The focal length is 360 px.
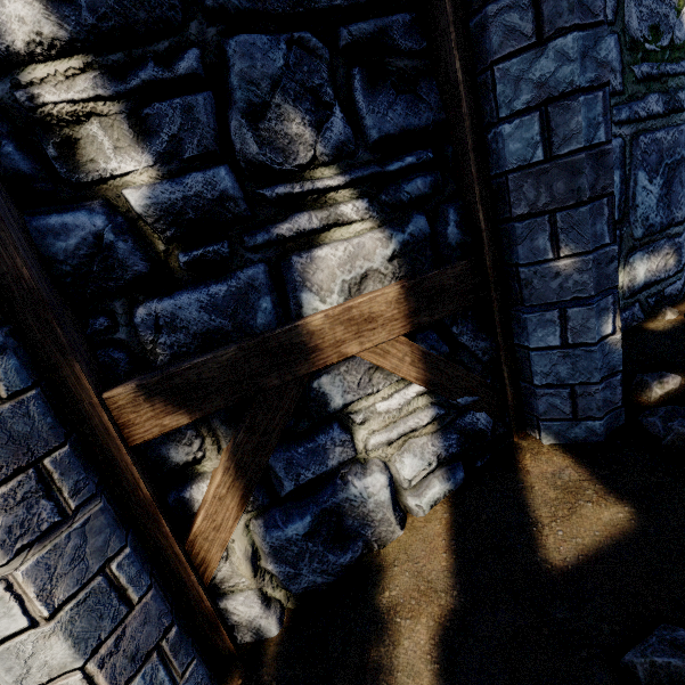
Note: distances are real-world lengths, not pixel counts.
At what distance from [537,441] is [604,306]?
0.95 metres

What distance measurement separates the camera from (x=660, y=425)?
6.75 feet

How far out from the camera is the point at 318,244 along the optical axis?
6.50ft

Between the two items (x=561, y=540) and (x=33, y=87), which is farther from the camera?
(x=561, y=540)

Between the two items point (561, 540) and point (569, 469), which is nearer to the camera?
point (561, 540)

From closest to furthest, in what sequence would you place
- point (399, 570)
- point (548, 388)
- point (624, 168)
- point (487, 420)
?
point (399, 570), point (548, 388), point (487, 420), point (624, 168)

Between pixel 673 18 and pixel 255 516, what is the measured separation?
4298 millimetres

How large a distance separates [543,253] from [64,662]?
2.75 meters

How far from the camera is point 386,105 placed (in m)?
1.93

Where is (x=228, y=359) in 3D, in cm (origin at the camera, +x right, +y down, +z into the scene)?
(-54, 8, 173)

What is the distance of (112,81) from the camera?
1559 mm

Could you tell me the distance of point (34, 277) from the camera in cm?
138

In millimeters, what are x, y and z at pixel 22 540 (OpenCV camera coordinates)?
(-1099, 681, 1232)

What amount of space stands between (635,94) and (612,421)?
90.0 inches

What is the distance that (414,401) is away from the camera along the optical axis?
7.37 feet

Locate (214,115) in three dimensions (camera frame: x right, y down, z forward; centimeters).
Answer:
(-59, -105, 171)

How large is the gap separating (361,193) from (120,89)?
1.16 metres

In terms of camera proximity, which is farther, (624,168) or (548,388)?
(624,168)

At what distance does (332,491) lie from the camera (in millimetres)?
2077

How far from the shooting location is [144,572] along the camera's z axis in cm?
159

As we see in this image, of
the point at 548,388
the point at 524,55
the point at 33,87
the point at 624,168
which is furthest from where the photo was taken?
the point at 624,168

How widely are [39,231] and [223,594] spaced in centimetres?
201

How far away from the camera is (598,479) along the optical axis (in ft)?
6.73
